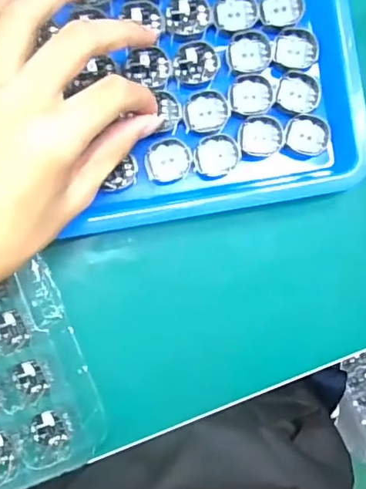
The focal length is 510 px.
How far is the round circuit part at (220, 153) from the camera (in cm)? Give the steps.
Opposite edges: (195, 156), (240, 156)
Real size: about 2.8 cm
Size in pixels = 240 - 195 = 45 px
Distance from the camera = focal length * real size / size in pixels = 510 * 2.8 / 45 = 31.7 cm
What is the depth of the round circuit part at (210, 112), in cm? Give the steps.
Opposite edges: (184, 112), (230, 112)
Real size: about 2.8 cm
Size in pixels = 230 - 184 = 46 px
Distance from the camera = focal length * real size / size in pixels = 510 * 2.8 / 46 = 31.0 cm
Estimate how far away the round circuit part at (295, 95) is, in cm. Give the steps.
Opposite edges: (276, 93), (321, 93)
Real size: about 2.8 cm
Size in pixels = 321 - 276 = 45 px
Distance from the camera = focal length * real size / size in pixels = 510 * 2.8 / 45 = 31.7 cm
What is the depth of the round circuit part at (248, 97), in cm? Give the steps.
Opposite edges: (229, 95), (273, 95)
Real size: about 2.7 cm
Size in pixels = 273 - 229 = 44 px
Distance from the camera = focal length * real size / size in pixels = 510 * 2.7 / 44 = 31.3 cm
